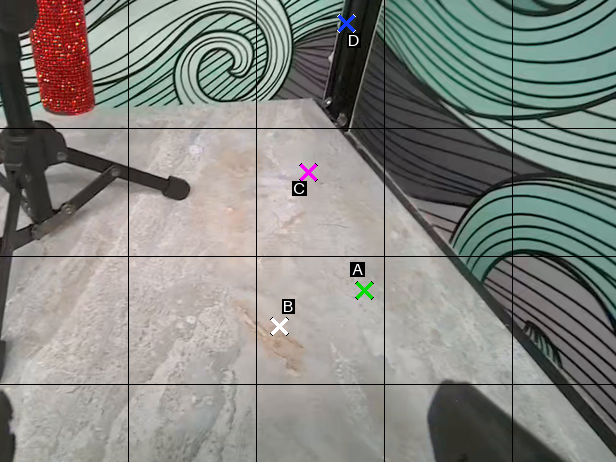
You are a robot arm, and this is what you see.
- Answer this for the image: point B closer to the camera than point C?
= Yes.
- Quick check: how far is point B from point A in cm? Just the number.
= 8.2
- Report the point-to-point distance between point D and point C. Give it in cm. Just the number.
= 18.0
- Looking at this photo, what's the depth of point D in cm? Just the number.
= 51.1
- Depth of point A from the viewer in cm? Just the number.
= 33.5
